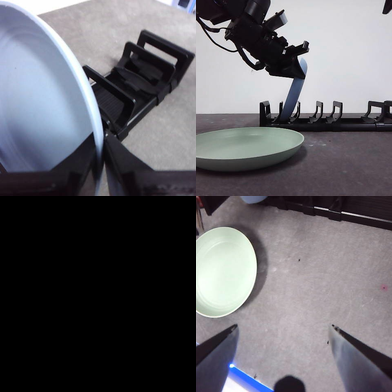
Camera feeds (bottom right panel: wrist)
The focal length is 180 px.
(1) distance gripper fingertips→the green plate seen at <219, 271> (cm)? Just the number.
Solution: 35.5
